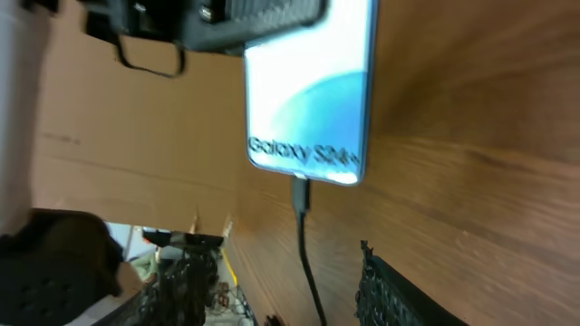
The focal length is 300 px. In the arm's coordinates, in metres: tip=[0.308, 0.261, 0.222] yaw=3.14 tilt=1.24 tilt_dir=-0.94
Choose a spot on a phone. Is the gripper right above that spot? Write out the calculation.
Phone: at (309, 69)
Spot straight below the gripper: right of the picture
Error right in the picture ≈ -0.009 m
Error up in the picture ≈ 0.100 m
Picture right, in the arm's axes = (cos(yaw), sin(yaw)) = (cos(3.14), sin(3.14)) = (-1.000, 0.002)
Picture up, in the arm's axes = (-sin(yaw), cos(yaw)) = (-0.002, -1.000)
Move = error right * picture right + error up * picture up = -0.009 * (-1.000, 0.002) + 0.100 * (-0.002, -1.000) = (0.009, -0.100) m
Target = tip + move = (0.308, 0.261) + (0.009, -0.100) = (0.317, 0.161) m
Length of the move = sqrt(0.009^2 + (-0.100)^2) = 0.100 m
Lined up (within 0.02 m)? 0.100 >= 0.02, so no
